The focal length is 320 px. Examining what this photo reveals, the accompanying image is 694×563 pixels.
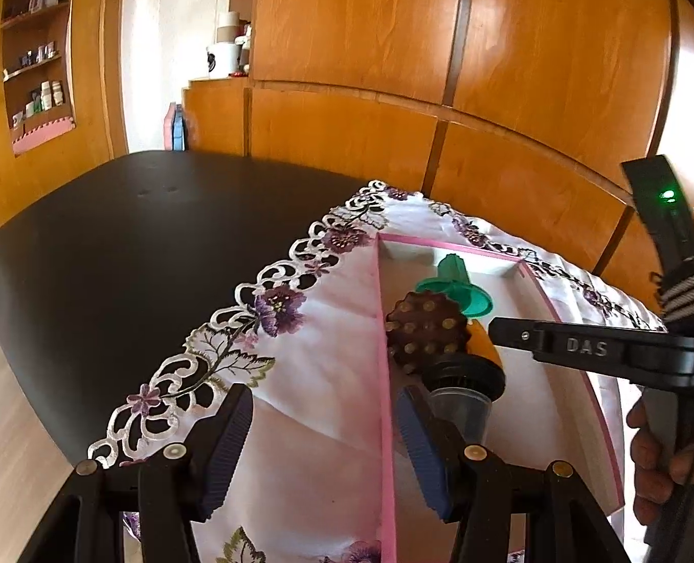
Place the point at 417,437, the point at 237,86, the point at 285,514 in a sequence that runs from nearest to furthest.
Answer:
the point at 417,437 < the point at 285,514 < the point at 237,86

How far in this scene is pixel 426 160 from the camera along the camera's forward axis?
1.687 ft

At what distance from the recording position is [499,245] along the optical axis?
0.425 m

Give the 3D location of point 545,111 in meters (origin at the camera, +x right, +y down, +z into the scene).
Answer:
(0.325, -0.281, 0.379)

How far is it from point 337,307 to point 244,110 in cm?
52.5

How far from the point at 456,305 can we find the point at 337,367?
0.099 metres

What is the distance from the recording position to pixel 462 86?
415mm

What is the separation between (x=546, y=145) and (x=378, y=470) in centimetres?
52.6

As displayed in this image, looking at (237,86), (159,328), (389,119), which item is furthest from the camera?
(237,86)

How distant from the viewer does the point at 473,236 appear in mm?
431

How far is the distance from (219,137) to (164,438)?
0.674 metres

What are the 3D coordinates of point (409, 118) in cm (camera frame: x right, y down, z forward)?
(11.1, -28.0, 48.1)

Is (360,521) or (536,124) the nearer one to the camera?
(360,521)

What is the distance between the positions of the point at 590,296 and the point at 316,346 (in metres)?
0.424

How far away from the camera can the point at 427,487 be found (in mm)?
71

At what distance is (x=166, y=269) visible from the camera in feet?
0.973

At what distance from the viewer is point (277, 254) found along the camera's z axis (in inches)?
13.22

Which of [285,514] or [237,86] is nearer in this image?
[285,514]

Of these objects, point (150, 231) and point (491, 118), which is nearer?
point (150, 231)

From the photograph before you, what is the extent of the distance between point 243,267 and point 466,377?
23.6 cm

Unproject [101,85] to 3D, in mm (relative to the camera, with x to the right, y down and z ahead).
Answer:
(-1254, -1094, 1034)

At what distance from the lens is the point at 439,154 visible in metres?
0.498

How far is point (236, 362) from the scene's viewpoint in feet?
0.720
